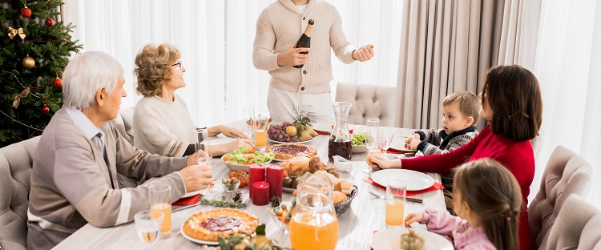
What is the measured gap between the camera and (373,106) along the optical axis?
10.9ft

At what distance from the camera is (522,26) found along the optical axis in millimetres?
3193

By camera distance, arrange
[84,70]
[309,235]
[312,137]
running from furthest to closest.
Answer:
[312,137], [84,70], [309,235]

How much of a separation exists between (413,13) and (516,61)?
0.81 meters

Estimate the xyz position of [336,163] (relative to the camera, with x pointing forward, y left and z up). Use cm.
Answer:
(197, -14, -15)

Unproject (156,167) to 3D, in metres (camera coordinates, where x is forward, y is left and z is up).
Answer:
(1.92, 0.56, -0.16)

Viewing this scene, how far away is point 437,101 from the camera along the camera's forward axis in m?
3.71

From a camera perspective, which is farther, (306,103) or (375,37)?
(375,37)

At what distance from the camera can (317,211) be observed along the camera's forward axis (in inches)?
45.3

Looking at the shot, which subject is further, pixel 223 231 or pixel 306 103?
pixel 306 103

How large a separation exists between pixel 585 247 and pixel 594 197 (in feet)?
5.62

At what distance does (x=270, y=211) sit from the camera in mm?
1440

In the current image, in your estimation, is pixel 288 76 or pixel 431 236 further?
pixel 288 76

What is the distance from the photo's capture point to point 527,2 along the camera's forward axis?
319 cm

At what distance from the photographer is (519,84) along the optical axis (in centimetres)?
169

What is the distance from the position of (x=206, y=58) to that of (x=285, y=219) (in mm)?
3278

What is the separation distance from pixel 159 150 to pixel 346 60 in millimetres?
1335

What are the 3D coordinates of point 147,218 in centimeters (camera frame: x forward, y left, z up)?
(118, 36, -22)

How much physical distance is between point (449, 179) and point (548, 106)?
135 centimetres

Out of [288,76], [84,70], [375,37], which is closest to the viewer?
[84,70]

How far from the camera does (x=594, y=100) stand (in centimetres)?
264

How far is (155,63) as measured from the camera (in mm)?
2256

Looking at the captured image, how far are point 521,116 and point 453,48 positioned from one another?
6.51 feet
